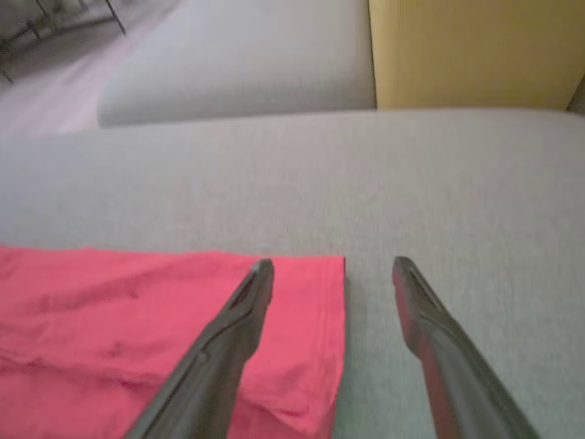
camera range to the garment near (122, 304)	0.23 meters
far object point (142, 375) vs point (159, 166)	point (159, 166)
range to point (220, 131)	0.41 meters
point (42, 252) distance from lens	0.30 meters
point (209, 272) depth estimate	0.25 meters
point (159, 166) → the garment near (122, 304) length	0.19 meters
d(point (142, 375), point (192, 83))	0.53 meters
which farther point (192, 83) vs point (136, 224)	point (192, 83)
